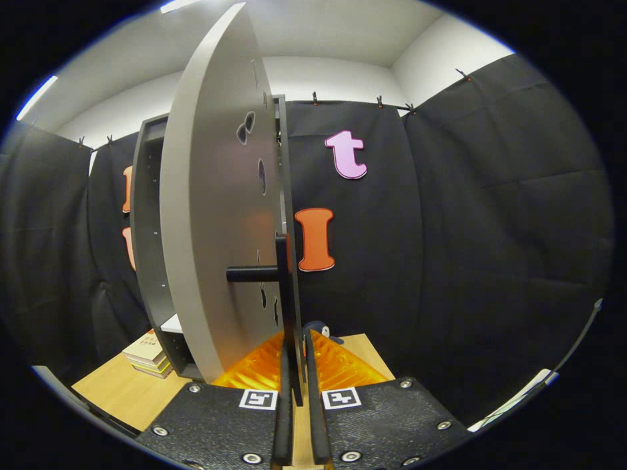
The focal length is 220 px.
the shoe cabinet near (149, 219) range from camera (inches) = 16.7
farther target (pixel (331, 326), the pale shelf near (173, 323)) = pixel (331, 326)
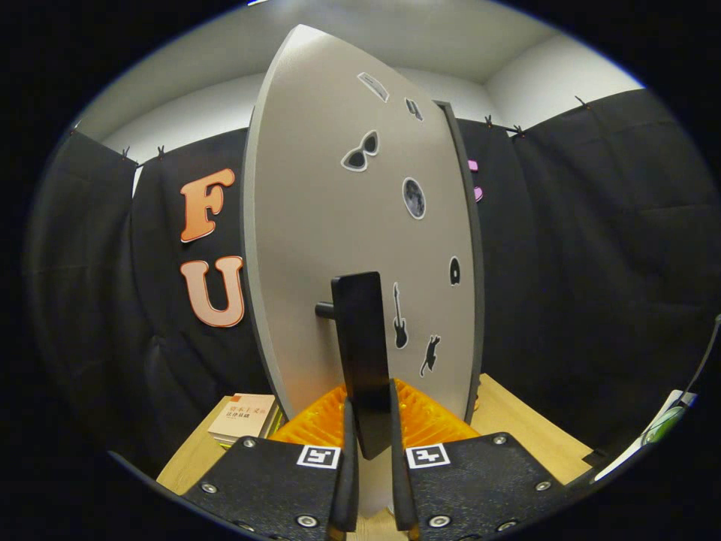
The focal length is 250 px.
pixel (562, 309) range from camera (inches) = 32.5
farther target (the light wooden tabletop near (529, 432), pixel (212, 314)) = pixel (212, 314)
